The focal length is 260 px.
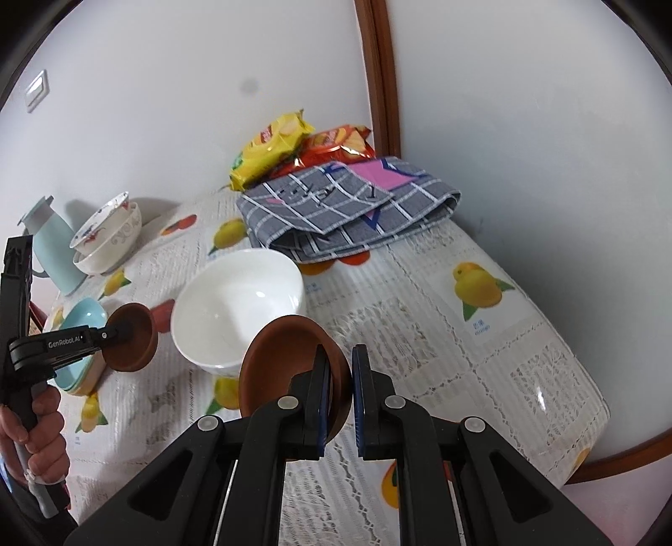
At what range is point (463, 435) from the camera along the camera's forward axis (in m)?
0.060

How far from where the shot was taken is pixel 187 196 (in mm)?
504

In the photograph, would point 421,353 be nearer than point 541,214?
Yes

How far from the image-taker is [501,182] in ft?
1.085

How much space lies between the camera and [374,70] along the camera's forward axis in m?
0.428

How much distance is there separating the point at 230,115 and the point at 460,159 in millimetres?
476

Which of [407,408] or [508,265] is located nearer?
[407,408]

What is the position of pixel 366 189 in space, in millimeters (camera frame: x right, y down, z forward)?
(34, -130, 330)

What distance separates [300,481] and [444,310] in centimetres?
18.8

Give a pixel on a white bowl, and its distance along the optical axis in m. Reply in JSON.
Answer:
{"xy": [236, 306], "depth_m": 0.244}

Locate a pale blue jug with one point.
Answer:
[55, 248]

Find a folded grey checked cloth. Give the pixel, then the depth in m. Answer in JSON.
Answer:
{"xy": [345, 209], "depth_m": 0.307}

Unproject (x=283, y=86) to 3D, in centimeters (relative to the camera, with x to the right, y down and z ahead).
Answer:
(-12.4, -43.2, 42.7)

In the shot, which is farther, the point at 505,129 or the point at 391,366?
the point at 505,129

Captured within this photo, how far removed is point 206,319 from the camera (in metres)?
0.219

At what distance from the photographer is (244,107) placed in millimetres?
428

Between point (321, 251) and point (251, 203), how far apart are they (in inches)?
4.78

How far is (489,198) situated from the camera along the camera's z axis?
374 mm

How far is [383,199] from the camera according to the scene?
0.307 metres

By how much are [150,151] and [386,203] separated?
520 mm
